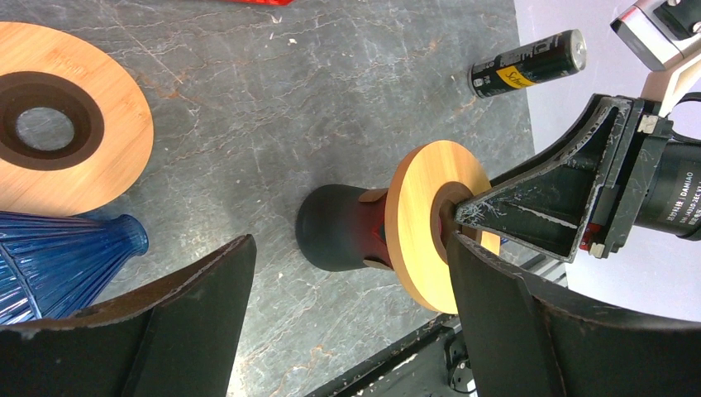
> What is the distance between the black cylinder at (670, 210) and the can at (548, 59), measured point to point? (in centimetres)
They're about 32.6 cm apart.
> Which one is deeper in the image, the can at (548, 59) or the separate blue ribbed cone?
The can lies farther out.
> How wide does the hand have to open to take the can at (548, 59)? (in centimetres)
It's about 5.4 cm across.
> Depth reading at the black cylinder at (670, 210)? (in centimetres)
Depth: 20.2 cm.
